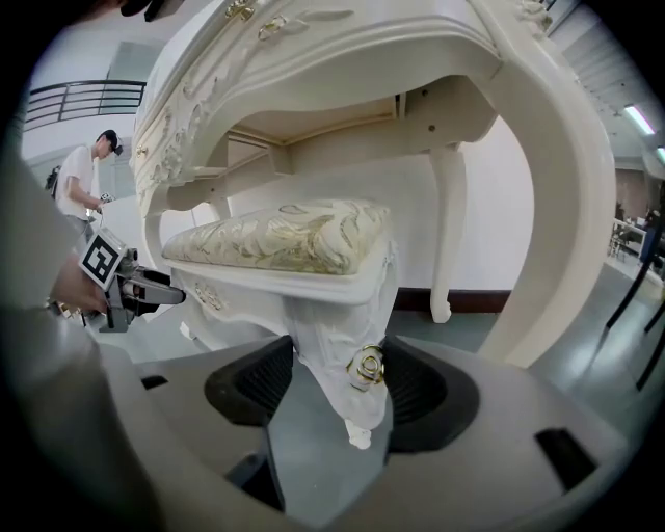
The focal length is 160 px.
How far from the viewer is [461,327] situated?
434mm

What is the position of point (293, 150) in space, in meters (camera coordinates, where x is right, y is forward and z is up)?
(-0.127, 0.407, 0.341)

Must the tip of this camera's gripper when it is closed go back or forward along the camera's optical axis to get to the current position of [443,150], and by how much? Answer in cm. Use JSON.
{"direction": "forward", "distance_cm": 15.9}

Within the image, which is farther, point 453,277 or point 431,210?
point 453,277

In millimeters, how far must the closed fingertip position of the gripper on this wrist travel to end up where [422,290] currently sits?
523

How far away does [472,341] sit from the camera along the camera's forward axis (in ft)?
1.24

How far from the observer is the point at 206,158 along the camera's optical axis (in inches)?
6.64

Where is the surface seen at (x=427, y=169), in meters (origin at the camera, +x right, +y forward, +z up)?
(0.244, 0.344, 0.246)

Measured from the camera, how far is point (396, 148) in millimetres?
330

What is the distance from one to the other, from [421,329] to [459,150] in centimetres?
53.1

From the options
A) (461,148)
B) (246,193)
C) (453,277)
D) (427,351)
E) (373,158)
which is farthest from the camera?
(246,193)

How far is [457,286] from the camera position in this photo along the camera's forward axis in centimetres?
47.1

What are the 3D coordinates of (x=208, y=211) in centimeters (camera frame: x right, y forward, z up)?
(-78.7, 78.9, 31.7)

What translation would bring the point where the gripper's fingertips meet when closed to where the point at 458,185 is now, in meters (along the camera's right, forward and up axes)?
(0.299, 0.186, 0.236)

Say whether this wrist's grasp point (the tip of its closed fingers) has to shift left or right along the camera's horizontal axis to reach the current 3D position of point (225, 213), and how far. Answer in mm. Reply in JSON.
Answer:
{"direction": "left", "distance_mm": 516}

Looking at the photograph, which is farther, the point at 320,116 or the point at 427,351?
the point at 320,116

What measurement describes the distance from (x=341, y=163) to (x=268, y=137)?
206 mm

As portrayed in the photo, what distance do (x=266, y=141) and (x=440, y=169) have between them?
0.44m

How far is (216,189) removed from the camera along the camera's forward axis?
55.4 cm

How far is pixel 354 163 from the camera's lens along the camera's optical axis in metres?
0.39

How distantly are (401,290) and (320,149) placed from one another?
0.54m

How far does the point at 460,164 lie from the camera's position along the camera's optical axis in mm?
264

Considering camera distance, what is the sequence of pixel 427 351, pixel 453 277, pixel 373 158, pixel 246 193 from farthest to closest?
pixel 246 193 → pixel 453 277 → pixel 373 158 → pixel 427 351

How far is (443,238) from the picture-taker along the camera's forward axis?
37.3 centimetres

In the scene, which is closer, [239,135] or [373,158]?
[239,135]

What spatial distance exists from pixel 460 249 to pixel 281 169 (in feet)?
1.97

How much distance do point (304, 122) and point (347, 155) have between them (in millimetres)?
145
